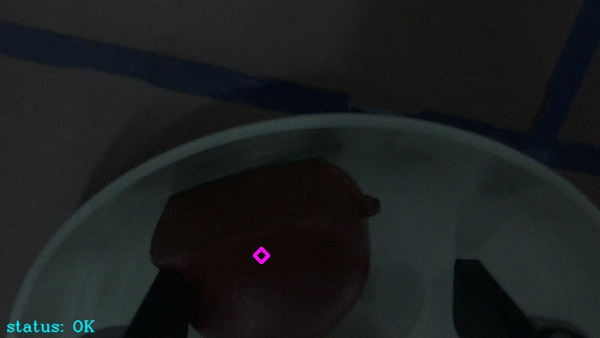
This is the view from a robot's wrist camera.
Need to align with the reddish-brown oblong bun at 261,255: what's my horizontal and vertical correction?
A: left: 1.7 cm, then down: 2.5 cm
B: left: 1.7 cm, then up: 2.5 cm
B
